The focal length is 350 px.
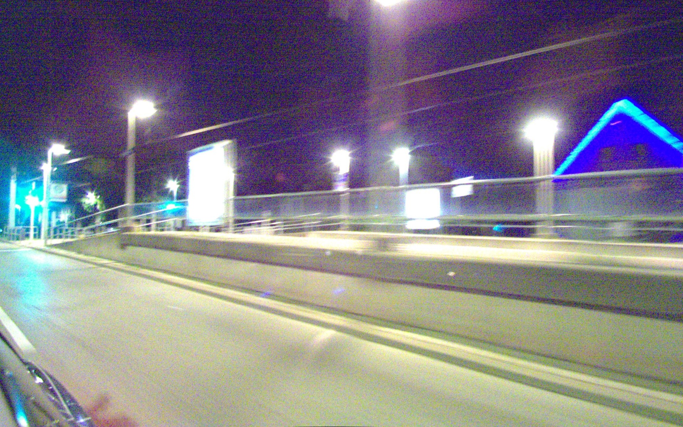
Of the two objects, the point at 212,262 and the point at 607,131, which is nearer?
the point at 212,262

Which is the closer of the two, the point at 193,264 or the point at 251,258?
the point at 251,258

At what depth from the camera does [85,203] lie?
6240cm

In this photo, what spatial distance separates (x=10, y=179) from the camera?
2584 centimetres

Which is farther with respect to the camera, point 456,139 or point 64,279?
point 456,139

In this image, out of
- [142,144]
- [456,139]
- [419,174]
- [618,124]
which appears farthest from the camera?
[142,144]

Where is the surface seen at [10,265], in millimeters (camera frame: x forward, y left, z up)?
(11041, 10135, -1608)

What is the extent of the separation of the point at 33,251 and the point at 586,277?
20.3 meters

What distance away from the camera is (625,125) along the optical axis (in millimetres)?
28820

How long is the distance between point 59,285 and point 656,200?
36492 millimetres

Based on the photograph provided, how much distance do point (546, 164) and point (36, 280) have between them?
1644cm

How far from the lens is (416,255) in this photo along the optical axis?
452cm

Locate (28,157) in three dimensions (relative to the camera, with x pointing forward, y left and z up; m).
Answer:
(23.70, 20.56, 3.54)

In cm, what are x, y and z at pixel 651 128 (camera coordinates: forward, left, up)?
(2765, -2459, 636)

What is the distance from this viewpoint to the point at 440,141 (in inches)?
532

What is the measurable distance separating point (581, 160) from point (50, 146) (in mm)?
38310

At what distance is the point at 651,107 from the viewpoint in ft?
31.0

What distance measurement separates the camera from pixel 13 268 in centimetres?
1047

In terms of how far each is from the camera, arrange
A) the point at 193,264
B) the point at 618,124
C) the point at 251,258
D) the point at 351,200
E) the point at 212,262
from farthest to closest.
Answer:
the point at 351,200
the point at 618,124
the point at 193,264
the point at 212,262
the point at 251,258

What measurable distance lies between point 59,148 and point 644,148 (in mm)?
40534

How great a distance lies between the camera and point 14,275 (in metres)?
9.07

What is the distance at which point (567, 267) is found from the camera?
3.45m

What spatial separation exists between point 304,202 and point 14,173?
103 ft
